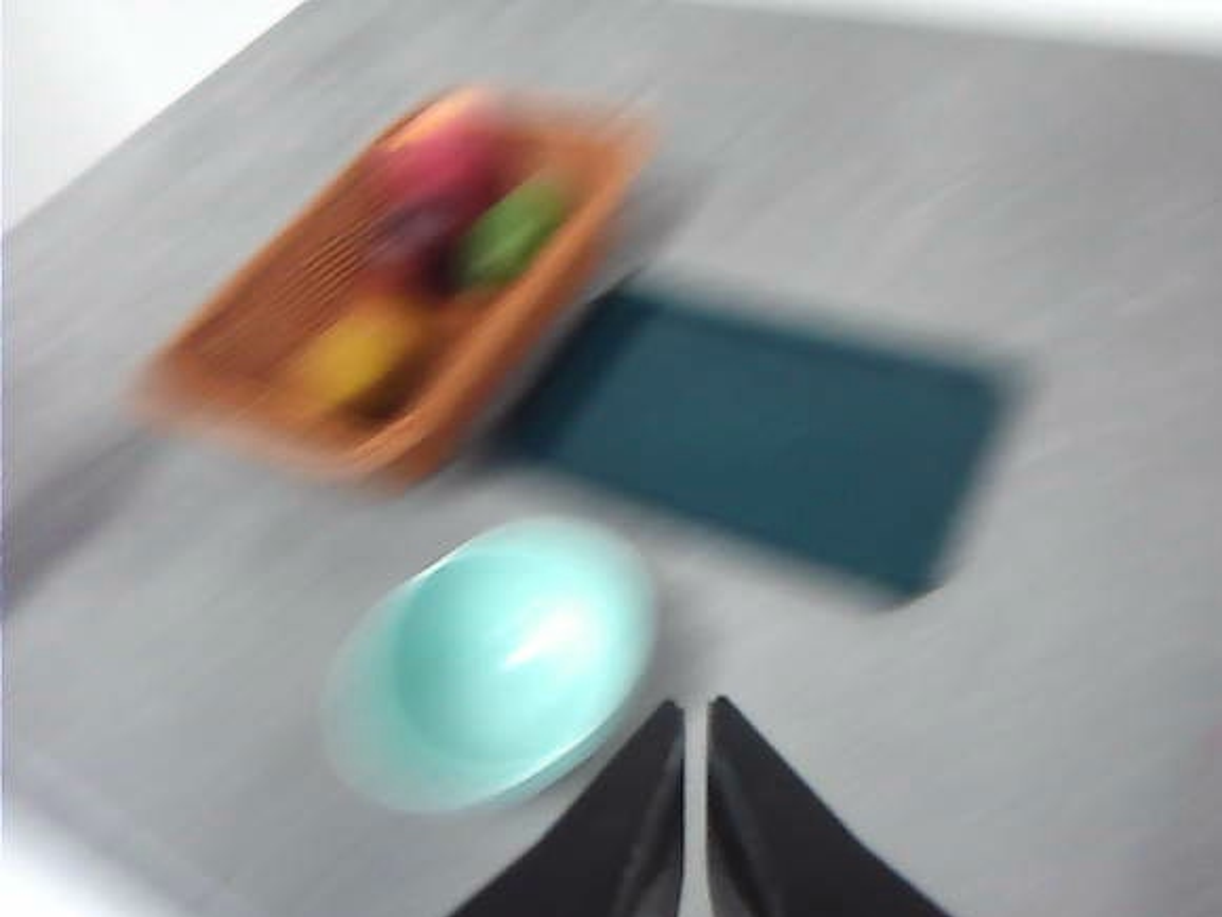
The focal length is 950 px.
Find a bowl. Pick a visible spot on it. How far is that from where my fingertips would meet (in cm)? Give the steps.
Where the fingertips would meet: at (698, 731), depth: about 12.3 cm
Bowl: at (494, 667), depth: about 46.0 cm
Forward = object depth - fingertip depth = 46.0 - 12.3 = 33.7 cm
Right of the fingertips: about -9.6 cm
Down from the fingertips: about 5.0 cm
Straight-line distance = sqrt(forward^2 + right^2 + down^2) = sqrt(33.7^2 + (-9.6)^2 + 5.0^2) = 35.4 cm
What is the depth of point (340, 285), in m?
0.626
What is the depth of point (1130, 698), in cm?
41.6
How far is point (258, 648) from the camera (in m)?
0.492
